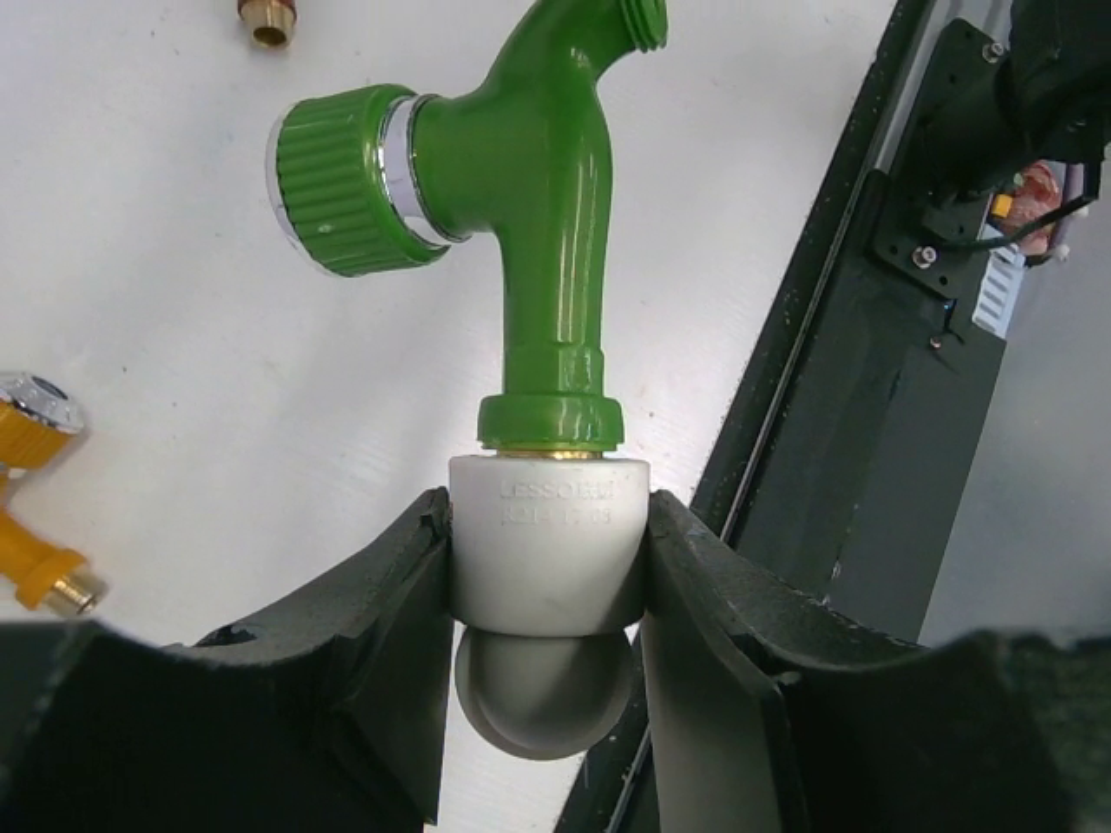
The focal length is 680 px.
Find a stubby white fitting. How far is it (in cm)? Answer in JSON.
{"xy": [545, 530], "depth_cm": 11.3}
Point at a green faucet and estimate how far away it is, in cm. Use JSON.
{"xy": [387, 174], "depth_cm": 13.2}
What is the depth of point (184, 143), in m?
0.331
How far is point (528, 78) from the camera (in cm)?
12.5
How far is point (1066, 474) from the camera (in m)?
0.448
